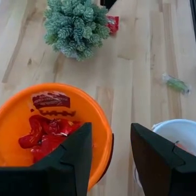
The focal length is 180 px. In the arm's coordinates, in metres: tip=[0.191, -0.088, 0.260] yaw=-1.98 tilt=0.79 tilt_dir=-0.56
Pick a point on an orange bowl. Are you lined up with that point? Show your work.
Orange bowl: at (46, 133)
Going straight down, the gripper lands at: (82, 164)
Error right in the picture ≈ -0.069 m
Error up in the picture ≈ 0.045 m
Picture right, in the arm's axes = (cos(yaw), sin(yaw)) = (cos(-1.98), sin(-1.98)) = (-0.398, -0.917)
Picture up, in the arm's axes = (-sin(yaw), cos(yaw)) = (0.917, -0.398)
Move = error right × picture right + error up × picture up = -0.069 × (-0.398, -0.917) + 0.045 × (0.917, -0.398) = (0.069, 0.045) m
Goal = tip + move = (0.191, -0.088) + (0.069, 0.045) = (0.260, -0.043) m
Length of the move = √(0.069² + 0.045²) = 0.082 m
Lined up (within 0.02 m)? 0.082 ≥ 0.02, so no
